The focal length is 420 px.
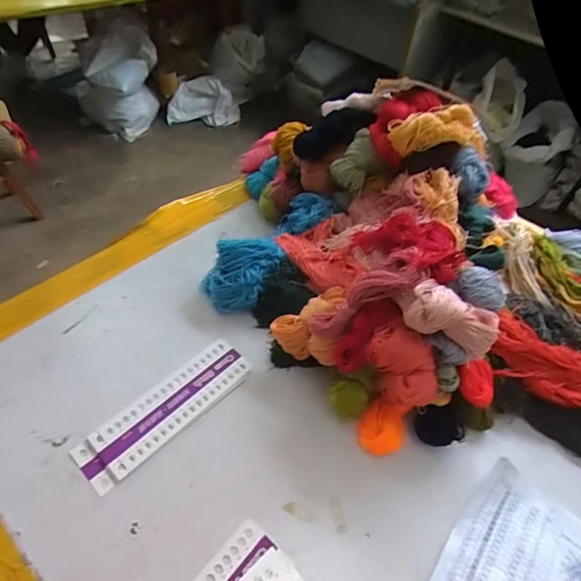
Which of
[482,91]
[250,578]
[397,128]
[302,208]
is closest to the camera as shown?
[250,578]

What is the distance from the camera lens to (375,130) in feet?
2.590

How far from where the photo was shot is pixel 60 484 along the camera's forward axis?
0.574 metres

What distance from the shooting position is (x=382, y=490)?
0.595 meters

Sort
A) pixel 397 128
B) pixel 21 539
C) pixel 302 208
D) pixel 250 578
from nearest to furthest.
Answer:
pixel 250 578
pixel 21 539
pixel 397 128
pixel 302 208

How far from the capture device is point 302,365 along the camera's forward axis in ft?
2.365

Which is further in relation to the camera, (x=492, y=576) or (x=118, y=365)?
(x=118, y=365)

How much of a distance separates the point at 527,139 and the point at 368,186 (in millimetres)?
1816

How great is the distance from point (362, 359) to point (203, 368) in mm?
272

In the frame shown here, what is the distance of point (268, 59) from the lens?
2.418m

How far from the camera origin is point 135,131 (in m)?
2.116

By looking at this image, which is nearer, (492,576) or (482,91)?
(492,576)

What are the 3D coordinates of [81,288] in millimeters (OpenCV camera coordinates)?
(-406, -4, 810)

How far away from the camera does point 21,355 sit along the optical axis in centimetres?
69.3

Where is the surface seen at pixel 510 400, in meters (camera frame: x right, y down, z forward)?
(0.357, 0.178, 0.678)

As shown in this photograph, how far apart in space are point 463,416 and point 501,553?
186mm

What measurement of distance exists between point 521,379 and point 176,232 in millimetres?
725

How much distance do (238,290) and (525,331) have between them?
496mm

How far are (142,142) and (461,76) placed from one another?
171.9cm

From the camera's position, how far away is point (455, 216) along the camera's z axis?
0.721 m

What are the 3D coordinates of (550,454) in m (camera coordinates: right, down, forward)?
(0.406, 0.256, 0.653)

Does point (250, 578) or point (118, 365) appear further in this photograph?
point (118, 365)

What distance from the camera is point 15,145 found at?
1.497 m
